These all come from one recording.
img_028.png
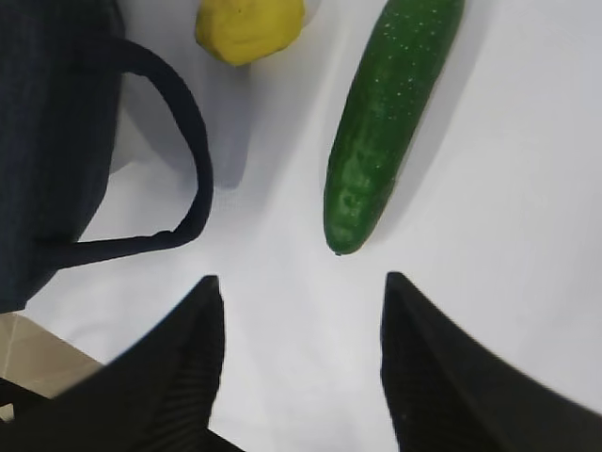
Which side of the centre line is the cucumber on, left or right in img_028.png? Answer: right
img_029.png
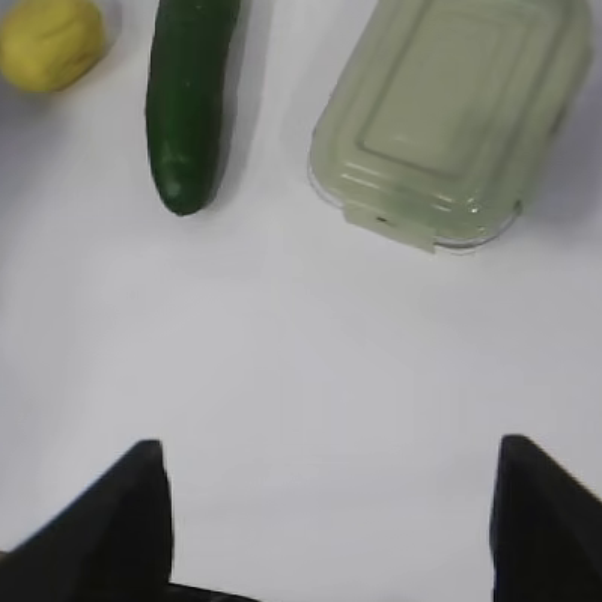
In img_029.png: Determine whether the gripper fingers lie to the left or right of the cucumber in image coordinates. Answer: right
